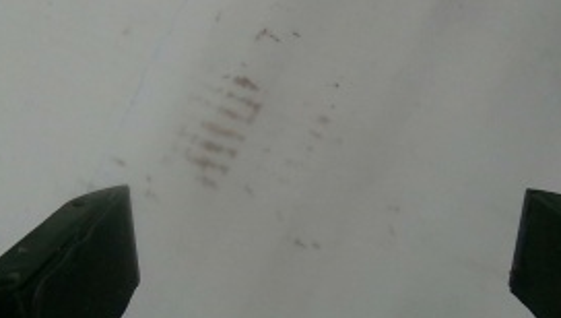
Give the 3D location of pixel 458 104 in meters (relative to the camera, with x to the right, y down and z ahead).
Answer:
(0.106, -0.032, 0.268)

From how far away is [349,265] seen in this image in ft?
0.867

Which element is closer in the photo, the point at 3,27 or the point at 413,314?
the point at 413,314

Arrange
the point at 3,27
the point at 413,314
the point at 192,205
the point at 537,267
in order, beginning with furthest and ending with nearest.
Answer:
the point at 3,27 > the point at 192,205 > the point at 413,314 > the point at 537,267

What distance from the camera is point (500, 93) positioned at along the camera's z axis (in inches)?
10.48

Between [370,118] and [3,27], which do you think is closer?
[370,118]

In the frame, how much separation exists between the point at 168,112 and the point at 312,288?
0.141 metres

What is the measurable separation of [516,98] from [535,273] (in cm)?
20.8

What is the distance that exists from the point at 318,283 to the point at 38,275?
218 mm

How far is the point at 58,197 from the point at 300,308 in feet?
0.558

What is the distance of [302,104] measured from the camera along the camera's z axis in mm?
278

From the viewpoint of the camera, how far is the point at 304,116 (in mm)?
277

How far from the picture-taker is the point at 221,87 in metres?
0.284

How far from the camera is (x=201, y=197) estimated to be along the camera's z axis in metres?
0.278

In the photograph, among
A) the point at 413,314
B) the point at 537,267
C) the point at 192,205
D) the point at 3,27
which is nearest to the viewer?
the point at 537,267

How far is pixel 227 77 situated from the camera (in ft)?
0.934

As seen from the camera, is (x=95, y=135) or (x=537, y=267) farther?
(x=95, y=135)

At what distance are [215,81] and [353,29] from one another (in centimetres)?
9.2

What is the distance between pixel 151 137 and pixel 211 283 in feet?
0.327

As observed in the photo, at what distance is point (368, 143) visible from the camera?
0.271 metres

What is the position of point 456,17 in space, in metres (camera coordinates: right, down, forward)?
(0.106, -0.085, 0.274)

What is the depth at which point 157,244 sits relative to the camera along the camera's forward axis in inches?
10.93

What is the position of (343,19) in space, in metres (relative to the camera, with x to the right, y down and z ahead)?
(0.039, -0.086, 0.281)
